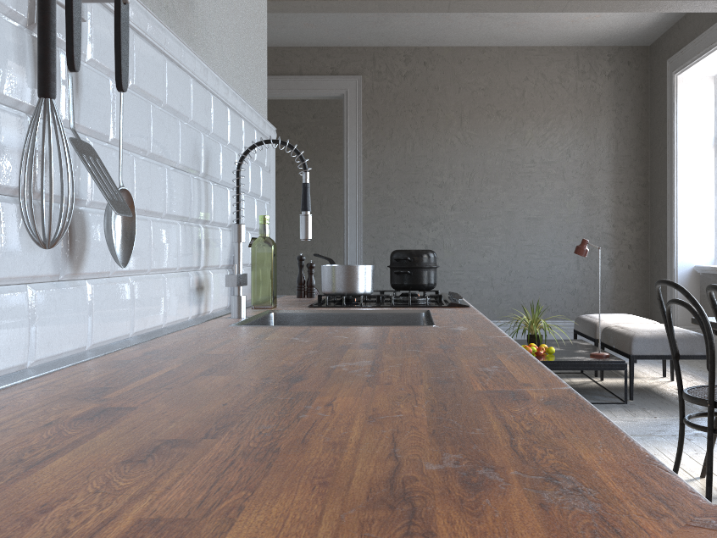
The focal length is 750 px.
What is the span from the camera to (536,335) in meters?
5.42

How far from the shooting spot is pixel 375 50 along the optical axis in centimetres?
820

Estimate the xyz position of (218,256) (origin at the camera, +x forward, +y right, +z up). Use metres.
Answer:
(2.10, -0.39, 0.04)

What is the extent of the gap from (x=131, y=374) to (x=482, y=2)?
15.5ft

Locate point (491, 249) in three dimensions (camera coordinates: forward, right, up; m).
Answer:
(8.16, 1.46, 0.21)

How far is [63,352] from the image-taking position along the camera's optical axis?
1.18 meters

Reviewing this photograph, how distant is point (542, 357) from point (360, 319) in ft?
10.8

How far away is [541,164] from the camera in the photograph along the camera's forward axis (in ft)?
26.6

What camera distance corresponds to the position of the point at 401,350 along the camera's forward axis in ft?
4.17

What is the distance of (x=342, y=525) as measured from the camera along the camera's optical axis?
1.49 ft

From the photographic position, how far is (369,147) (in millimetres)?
8228

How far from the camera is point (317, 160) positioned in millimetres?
10625

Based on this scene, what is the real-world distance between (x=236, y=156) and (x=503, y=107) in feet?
20.6

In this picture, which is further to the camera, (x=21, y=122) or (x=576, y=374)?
(x=576, y=374)

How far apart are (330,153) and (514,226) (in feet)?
11.4

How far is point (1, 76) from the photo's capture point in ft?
3.29

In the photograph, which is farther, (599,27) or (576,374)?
(599,27)

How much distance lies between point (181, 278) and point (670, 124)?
6.67 meters

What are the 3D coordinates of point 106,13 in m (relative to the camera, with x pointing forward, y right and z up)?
(1.34, -0.44, 0.45)

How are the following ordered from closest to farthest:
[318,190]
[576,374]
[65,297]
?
[65,297] < [576,374] < [318,190]

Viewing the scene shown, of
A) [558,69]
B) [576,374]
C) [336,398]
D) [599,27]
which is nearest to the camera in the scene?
[336,398]

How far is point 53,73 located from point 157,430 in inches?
19.7
